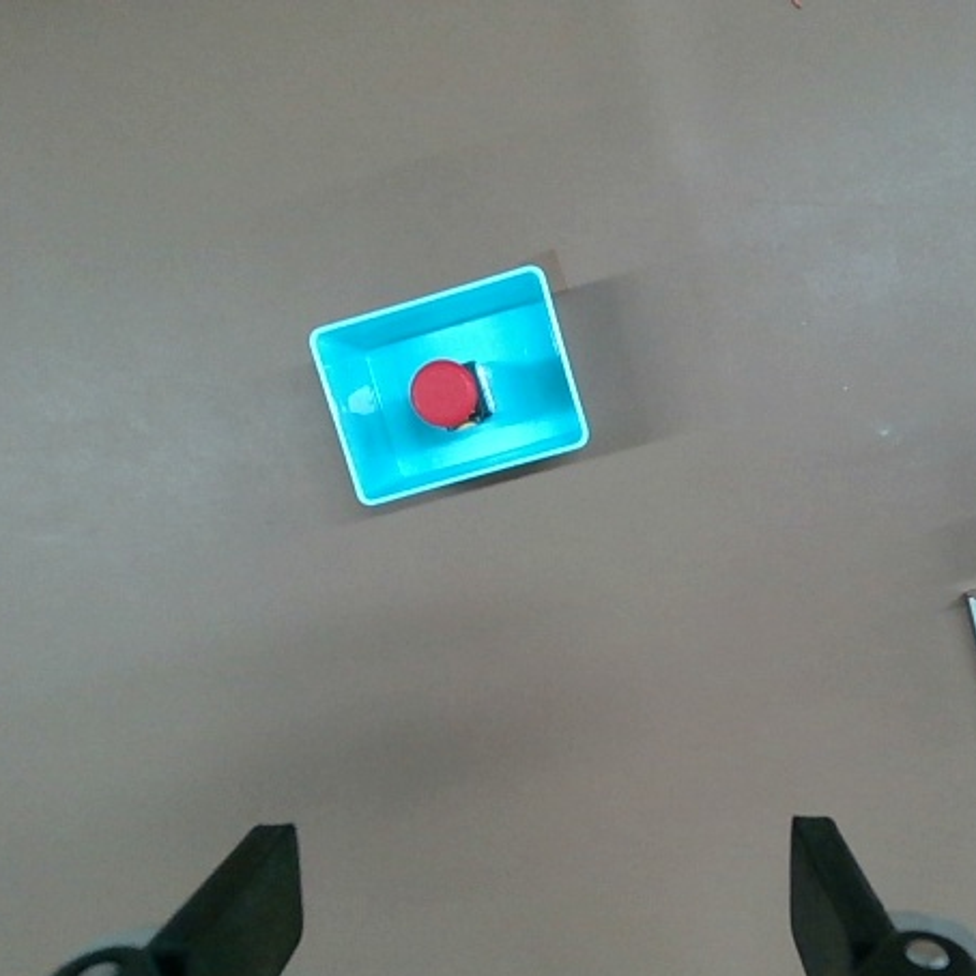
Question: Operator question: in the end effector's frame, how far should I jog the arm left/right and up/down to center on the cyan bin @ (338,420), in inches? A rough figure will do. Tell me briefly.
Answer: It's 6 inches to the left and 4 inches up.

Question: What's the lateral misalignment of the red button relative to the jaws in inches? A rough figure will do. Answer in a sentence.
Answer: Relative to the jaws, the side-to-side position of the red button is 3 inches to the left.

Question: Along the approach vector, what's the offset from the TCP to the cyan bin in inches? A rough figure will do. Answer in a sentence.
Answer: Along where the gripper points, the separation between its tips and the cyan bin is 13 inches.

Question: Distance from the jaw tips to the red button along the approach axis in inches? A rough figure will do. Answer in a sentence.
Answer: The along-axis distance from the fingertips to the red button works out to 13 inches.

